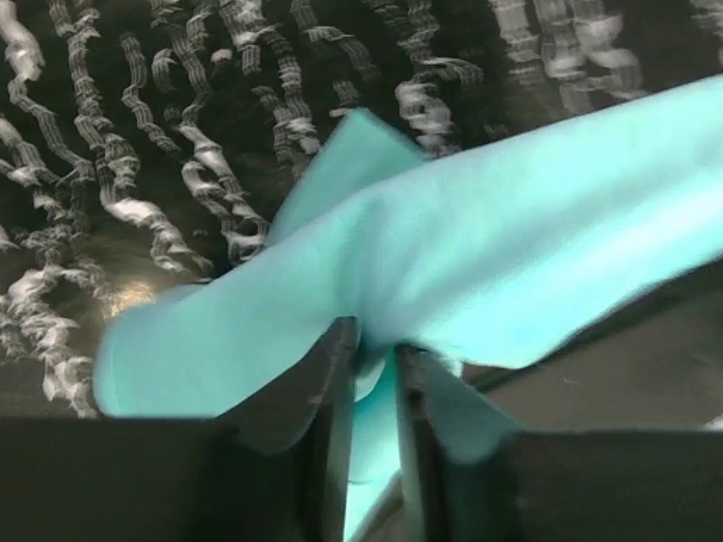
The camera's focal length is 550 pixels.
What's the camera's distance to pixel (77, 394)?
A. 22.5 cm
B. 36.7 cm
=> B. 36.7 cm
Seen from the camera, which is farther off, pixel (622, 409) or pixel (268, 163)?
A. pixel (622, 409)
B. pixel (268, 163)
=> A. pixel (622, 409)
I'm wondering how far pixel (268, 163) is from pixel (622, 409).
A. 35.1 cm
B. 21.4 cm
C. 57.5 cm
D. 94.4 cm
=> A. 35.1 cm
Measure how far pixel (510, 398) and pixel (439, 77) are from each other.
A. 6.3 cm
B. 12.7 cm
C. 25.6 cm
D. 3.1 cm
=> C. 25.6 cm
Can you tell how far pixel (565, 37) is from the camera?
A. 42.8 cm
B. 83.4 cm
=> A. 42.8 cm
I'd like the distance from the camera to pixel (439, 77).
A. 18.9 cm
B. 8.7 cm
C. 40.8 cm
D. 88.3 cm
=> C. 40.8 cm
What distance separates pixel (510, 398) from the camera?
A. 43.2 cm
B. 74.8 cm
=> A. 43.2 cm
